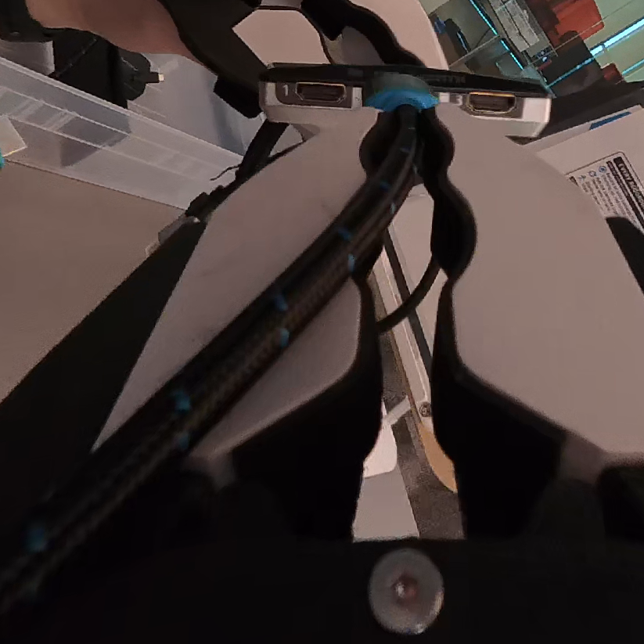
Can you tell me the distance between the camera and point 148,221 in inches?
22.68

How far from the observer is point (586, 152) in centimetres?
55.2

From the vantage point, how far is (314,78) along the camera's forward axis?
18.1 centimetres

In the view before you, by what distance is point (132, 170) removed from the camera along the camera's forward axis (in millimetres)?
526

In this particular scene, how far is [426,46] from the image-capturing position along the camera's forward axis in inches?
9.59

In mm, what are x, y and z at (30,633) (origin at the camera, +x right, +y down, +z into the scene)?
(-21, 22, 61)

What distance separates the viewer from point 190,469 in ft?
0.24

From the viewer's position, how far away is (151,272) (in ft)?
0.30

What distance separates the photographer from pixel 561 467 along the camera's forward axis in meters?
0.07

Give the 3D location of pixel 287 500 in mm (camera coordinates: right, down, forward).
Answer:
(-3, 18, 81)

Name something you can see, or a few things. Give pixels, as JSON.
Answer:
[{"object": "braided HDMI cable", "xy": [314, 279]}]
